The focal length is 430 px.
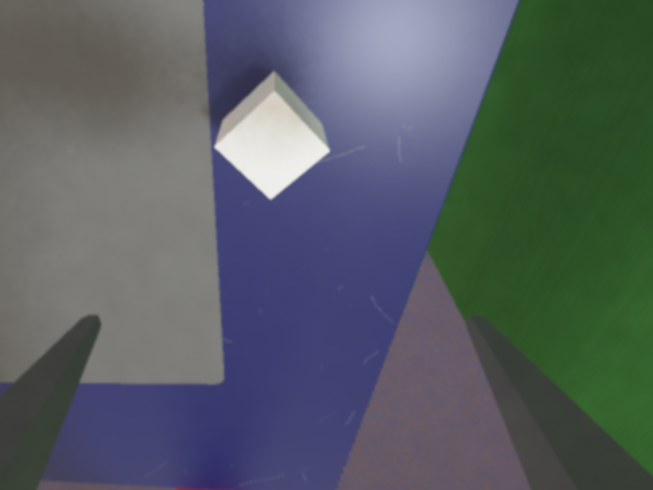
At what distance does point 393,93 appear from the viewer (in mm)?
235

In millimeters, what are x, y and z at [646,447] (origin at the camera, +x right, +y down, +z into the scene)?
(297, 186, 451)

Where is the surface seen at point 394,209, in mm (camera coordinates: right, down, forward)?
(43, -24, 279)

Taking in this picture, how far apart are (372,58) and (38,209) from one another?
0.221 m

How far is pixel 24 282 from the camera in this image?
281 mm

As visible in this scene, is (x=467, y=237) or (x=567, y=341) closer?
(x=567, y=341)

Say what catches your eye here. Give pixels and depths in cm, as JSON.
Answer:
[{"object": "cube", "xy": [272, 137], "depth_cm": 20.0}]

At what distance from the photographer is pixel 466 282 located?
785 millimetres

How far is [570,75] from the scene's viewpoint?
570mm

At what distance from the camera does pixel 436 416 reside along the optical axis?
157.9 centimetres

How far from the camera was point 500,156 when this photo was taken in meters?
0.710

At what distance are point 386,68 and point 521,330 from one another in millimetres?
516

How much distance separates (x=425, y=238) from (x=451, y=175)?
48mm

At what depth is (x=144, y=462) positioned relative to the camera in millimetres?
419

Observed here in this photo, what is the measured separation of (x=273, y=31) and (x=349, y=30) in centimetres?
3.9

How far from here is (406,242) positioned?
295 millimetres
